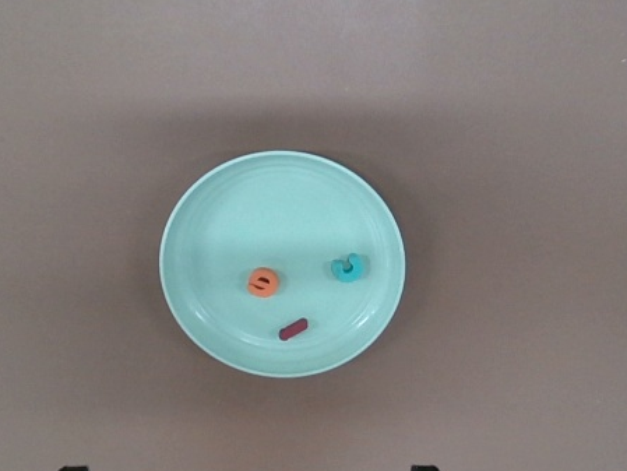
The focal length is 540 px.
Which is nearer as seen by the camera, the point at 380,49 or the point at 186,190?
the point at 380,49

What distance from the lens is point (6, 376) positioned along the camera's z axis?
1.609 ft

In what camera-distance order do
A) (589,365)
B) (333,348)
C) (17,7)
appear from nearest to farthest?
(17,7), (333,348), (589,365)

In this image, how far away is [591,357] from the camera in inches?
19.50

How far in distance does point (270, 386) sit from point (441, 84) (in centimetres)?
29.9

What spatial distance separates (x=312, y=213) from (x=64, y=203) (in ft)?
0.67

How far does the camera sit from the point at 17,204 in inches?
17.14

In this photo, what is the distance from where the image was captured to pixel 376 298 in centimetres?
45.5

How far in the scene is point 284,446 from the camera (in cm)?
52.3

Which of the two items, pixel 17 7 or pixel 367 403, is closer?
pixel 17 7

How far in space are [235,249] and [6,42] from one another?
0.752 feet

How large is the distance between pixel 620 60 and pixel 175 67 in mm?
326

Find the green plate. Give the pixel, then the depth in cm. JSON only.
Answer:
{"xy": [219, 238], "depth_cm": 44.5}

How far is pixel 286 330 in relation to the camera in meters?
0.47

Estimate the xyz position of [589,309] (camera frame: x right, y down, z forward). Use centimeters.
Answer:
(24.1, 6.5, 47.9)

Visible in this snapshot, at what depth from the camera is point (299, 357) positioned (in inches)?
18.56

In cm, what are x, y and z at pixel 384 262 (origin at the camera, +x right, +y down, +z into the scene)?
(5.8, 2.2, 44.6)

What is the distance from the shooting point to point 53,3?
0.39 metres
